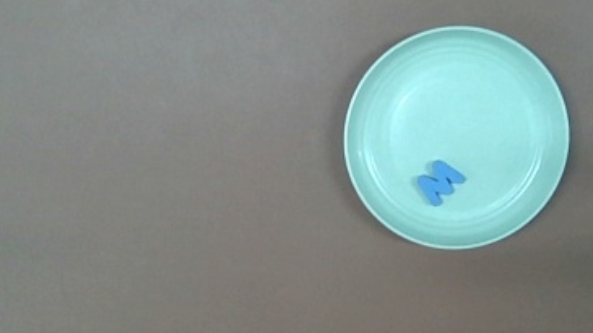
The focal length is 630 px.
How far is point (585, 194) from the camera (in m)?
0.59
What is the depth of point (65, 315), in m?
0.66
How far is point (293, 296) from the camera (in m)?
0.63
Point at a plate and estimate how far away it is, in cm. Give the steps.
Pixel: (458, 116)
Endpoints: (456, 26), (456, 249)
Span in the image = 249 - 26 = 223 px
Real span ≈ 20.1 cm
Depth = focal length · real span / span in the image = 630 · 20.1 / 223 = 56.8 cm
